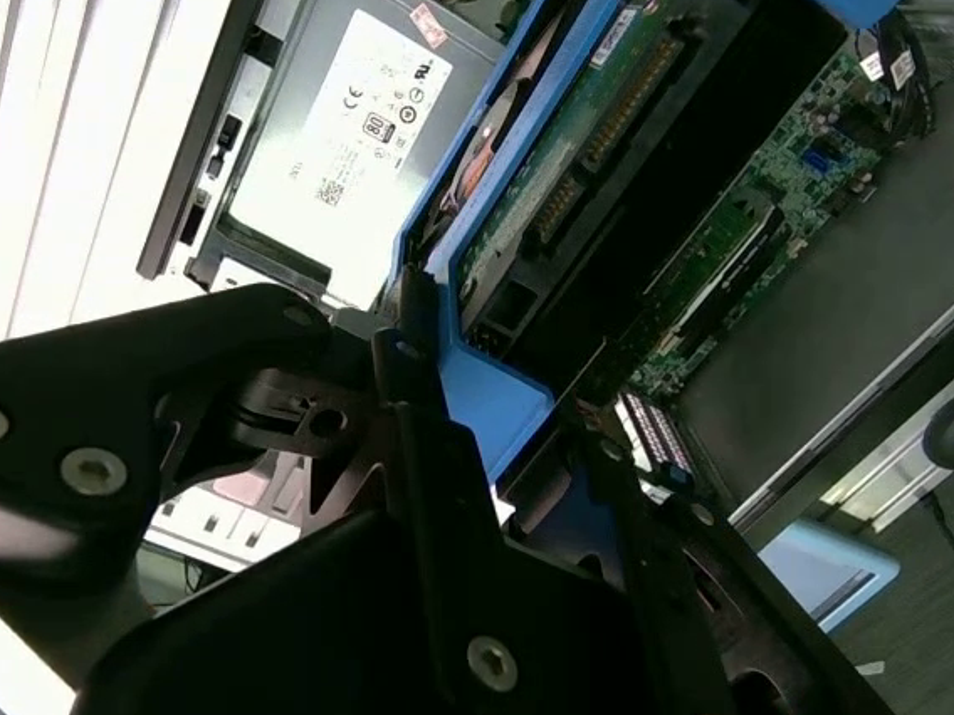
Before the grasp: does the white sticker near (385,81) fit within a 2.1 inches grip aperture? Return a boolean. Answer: true
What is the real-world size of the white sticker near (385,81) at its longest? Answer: 3 inches
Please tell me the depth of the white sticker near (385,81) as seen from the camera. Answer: 10 inches
